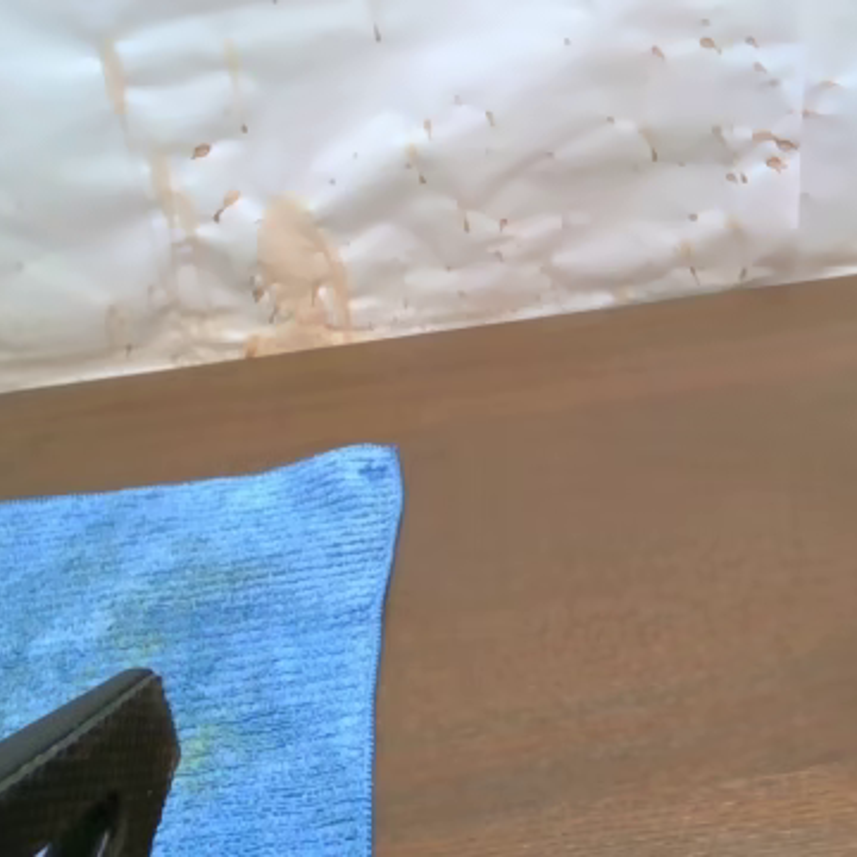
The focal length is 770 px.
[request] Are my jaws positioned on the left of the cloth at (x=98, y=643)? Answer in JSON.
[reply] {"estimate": false}
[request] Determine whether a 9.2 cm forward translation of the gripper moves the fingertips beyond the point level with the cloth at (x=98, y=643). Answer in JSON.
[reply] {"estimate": false}
